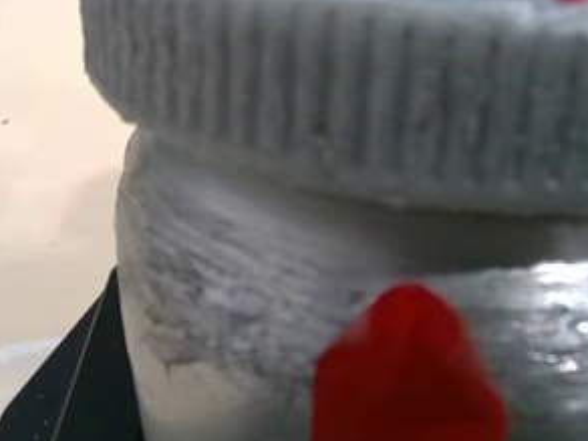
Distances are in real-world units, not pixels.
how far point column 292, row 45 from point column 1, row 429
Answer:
approx. 3.9 cm
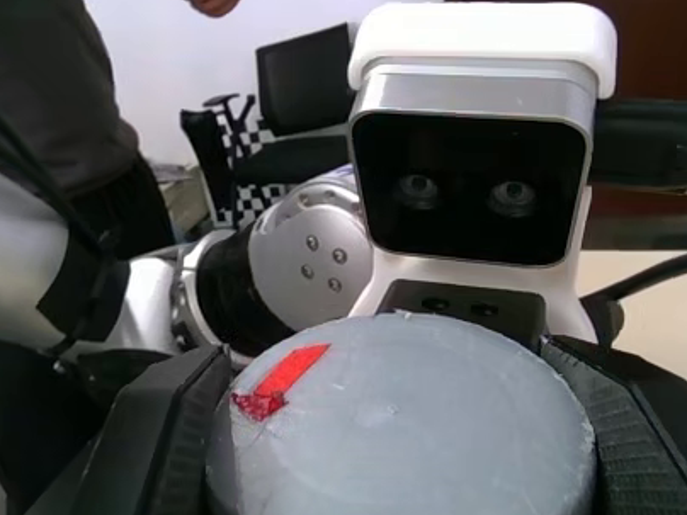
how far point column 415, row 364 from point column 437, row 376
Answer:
approx. 0.4 cm
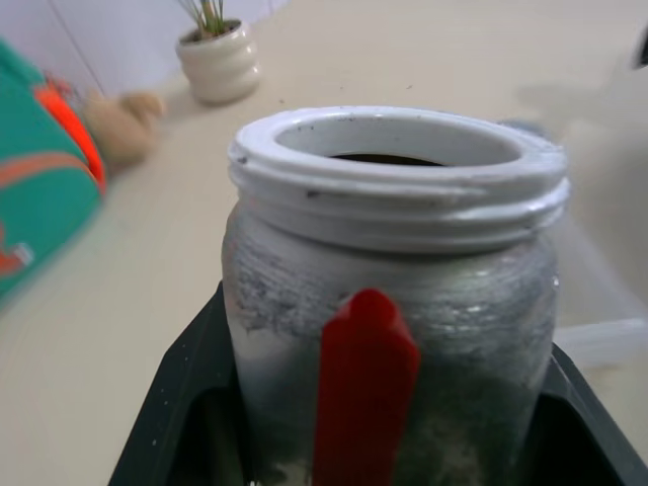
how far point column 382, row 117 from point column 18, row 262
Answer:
approx. 35.4 cm
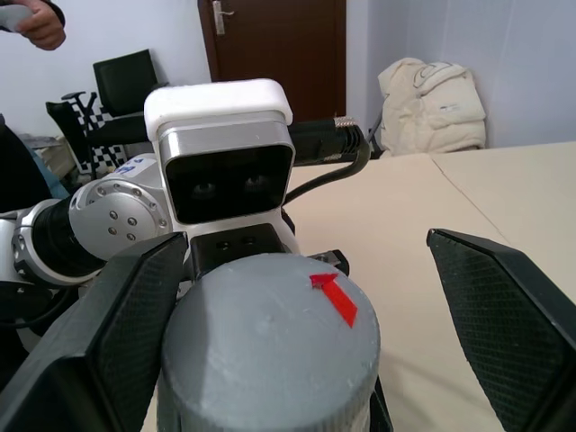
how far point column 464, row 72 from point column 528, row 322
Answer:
approx. 120.4 cm
